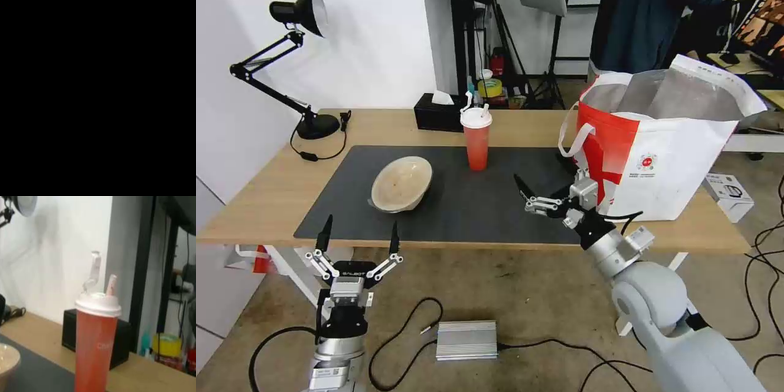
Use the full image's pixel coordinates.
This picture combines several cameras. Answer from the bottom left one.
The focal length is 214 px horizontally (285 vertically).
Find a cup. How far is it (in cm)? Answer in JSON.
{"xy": [96, 351], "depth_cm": 38.5}
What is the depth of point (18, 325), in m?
0.865
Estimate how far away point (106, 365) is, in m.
0.401
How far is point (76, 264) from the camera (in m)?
0.880
